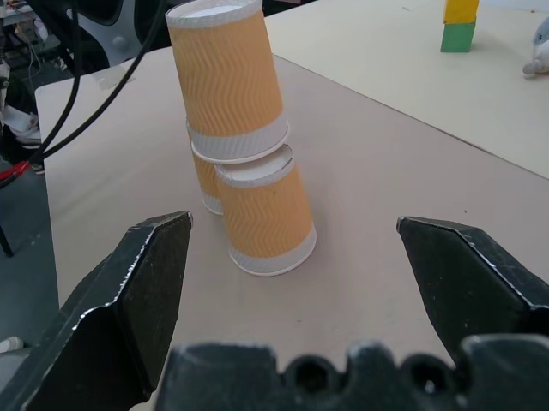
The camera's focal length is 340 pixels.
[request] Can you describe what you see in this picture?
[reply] Your black gripper fingers are open over a pale table where upside-down orange and white paper cups are stacked, with yellow and green blocks and part of a plush toy in the background.
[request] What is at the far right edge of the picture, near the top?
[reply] Part of a grey plush toy
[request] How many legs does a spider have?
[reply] A spider has eight legs.
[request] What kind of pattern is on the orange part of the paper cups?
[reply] Wavy lines
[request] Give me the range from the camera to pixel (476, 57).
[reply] 46.5 cm
